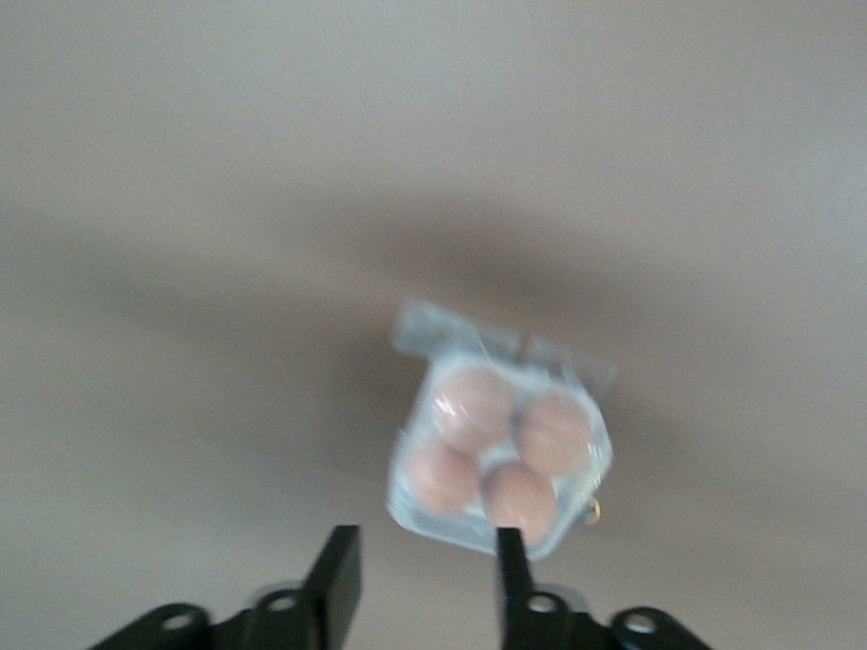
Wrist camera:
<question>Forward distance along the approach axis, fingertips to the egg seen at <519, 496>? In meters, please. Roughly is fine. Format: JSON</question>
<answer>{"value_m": 0.14}</answer>
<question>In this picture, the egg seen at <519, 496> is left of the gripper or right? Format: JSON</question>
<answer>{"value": "right"}</answer>
